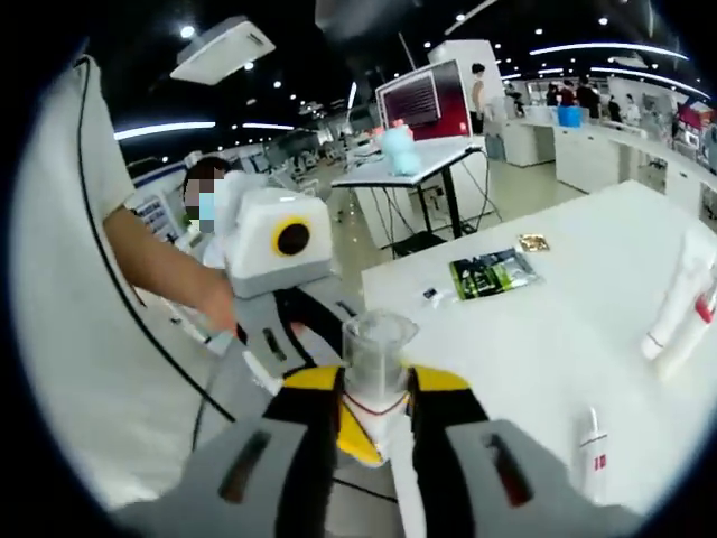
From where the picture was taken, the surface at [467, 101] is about 44 cm away.
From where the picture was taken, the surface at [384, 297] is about 43 cm away.
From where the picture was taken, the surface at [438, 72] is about 45 cm away.
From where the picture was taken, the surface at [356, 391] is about 10 cm away.
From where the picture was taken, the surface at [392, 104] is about 63 cm away.
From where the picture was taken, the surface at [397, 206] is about 182 cm away.
